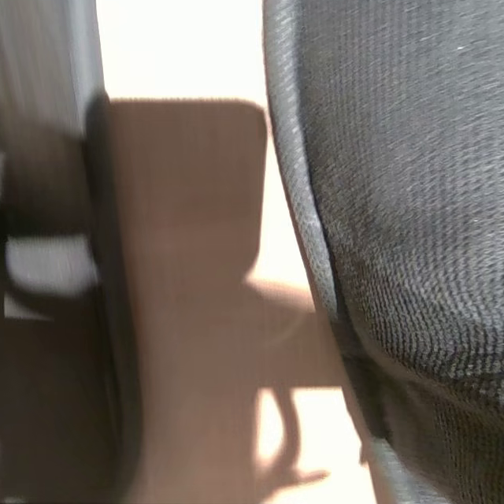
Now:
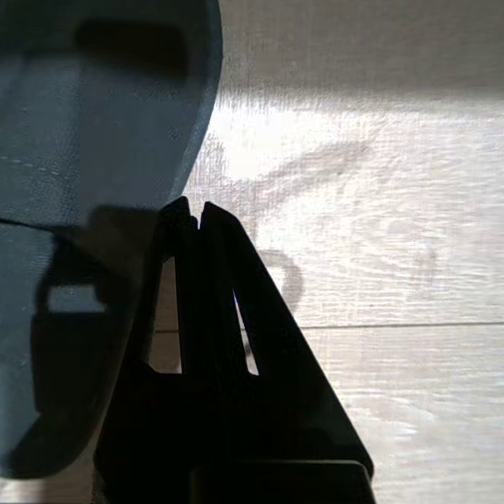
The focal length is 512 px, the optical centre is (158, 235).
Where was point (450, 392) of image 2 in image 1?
out of view
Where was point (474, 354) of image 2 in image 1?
out of view
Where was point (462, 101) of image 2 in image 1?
out of view
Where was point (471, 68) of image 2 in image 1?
out of view
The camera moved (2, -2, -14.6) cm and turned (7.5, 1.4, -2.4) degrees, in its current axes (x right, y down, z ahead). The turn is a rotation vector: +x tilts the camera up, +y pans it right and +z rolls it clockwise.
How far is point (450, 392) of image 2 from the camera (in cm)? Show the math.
In image 1: out of view, so can't triangulate
Depth by eye ≈ 28.9 cm
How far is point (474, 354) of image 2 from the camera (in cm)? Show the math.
In image 1: out of view, so can't triangulate
Depth by eye ≈ 28.5 cm
